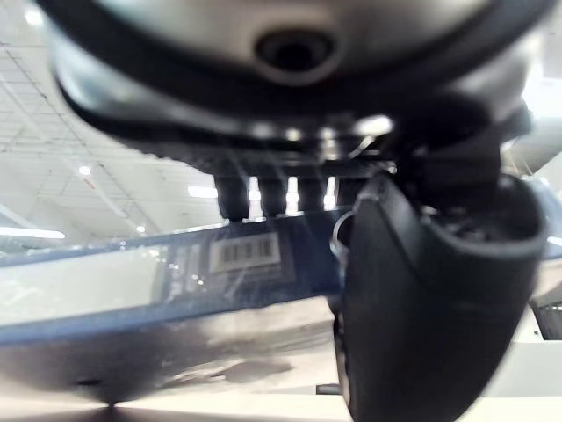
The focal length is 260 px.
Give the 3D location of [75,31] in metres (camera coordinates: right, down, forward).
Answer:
(-0.031, -0.029, 0.037)

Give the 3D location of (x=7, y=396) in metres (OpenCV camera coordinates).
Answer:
(-0.174, 0.101, 0.155)

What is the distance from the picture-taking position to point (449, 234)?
0.136ft

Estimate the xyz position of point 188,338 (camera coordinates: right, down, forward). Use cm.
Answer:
(-4.2, 4.4, 10.7)

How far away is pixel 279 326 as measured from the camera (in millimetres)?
103

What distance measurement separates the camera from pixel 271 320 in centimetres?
9.7

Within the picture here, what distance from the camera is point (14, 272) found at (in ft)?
0.341

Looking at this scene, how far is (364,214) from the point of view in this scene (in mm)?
55

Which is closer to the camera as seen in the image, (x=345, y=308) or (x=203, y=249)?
(x=345, y=308)

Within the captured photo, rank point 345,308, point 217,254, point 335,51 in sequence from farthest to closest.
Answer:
point 217,254 > point 345,308 > point 335,51

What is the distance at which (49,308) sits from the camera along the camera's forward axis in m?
0.095

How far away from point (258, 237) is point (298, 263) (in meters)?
0.017

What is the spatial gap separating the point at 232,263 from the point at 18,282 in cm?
8.9

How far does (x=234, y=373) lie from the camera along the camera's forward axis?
18.0 centimetres

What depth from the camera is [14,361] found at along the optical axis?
0.346 ft

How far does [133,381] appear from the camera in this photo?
0.565ft

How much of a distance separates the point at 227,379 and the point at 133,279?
0.145 metres

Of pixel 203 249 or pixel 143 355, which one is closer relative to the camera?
pixel 203 249

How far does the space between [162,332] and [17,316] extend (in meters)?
0.053

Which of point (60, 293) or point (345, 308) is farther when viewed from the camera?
point (60, 293)

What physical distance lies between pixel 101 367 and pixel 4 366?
38 mm

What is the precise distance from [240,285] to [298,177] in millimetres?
42

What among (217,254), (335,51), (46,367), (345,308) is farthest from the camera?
(46,367)
